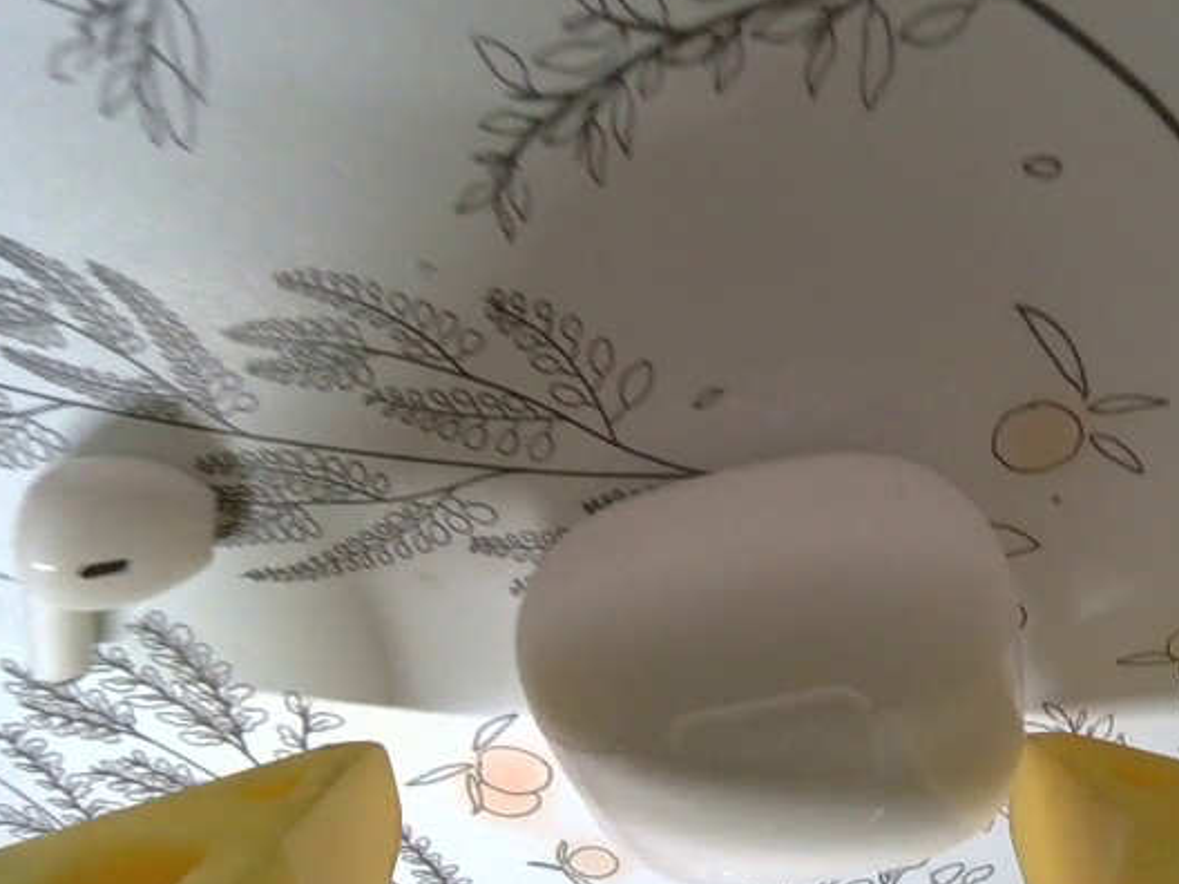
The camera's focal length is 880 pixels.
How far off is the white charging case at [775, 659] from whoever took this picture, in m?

0.077 m

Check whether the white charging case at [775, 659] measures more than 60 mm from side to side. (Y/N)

N

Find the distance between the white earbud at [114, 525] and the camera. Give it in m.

0.078 m

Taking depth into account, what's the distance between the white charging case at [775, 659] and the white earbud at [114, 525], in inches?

2.4 in

